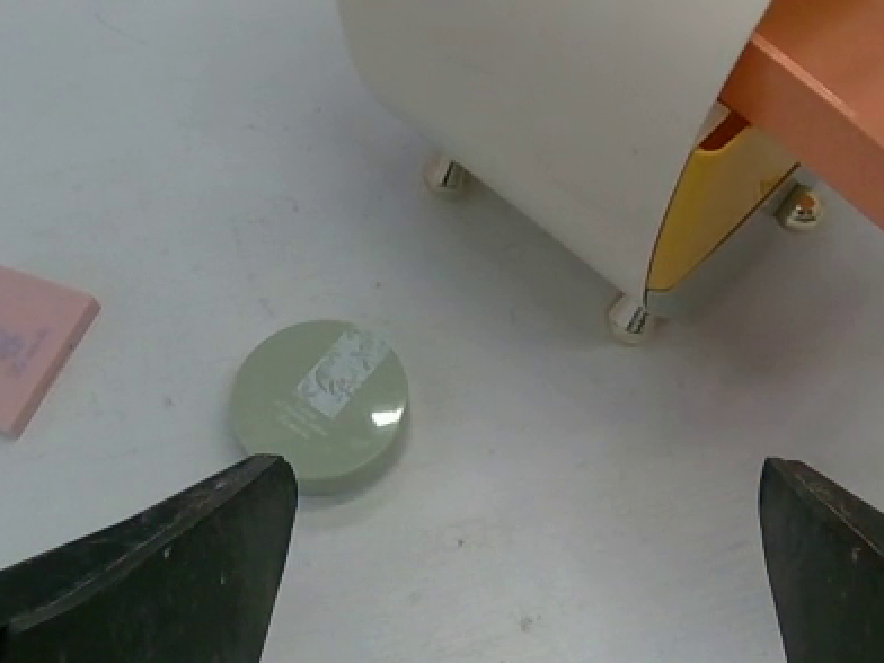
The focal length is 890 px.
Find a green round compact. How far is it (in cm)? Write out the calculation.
Position in the image: (323, 391)
Edges: (256, 350), (393, 453)
Apparent span = √((393 − 256)² + (453 − 350)²) = 171 px
Real span ≈ 7.7 cm
Distance = focal length × real span / apparent span = 890 × 7.7 / 171 = 40.1 cm
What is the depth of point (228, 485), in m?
0.126
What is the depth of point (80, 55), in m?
0.486
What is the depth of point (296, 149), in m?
0.473
